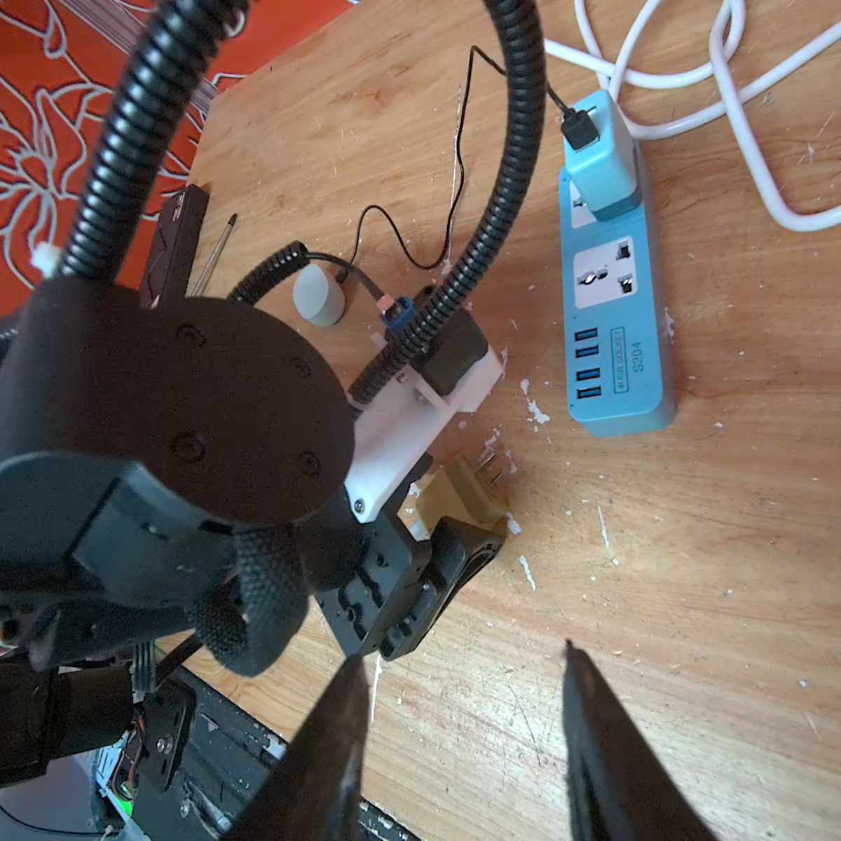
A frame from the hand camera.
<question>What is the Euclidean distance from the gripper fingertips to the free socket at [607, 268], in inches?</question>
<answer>My estimate: 8.5 inches.</answer>
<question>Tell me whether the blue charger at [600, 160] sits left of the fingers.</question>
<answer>No</answer>
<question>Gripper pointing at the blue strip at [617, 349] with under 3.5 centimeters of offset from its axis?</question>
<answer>No</answer>
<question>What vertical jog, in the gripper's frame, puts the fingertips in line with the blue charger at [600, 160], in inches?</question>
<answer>It's 3.4 inches up.</answer>
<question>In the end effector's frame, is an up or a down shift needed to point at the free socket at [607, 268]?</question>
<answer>Move up.</answer>
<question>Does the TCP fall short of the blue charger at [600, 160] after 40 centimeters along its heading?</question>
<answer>No</answer>
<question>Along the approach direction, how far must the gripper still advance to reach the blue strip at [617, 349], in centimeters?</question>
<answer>About 16.9 centimeters.</answer>
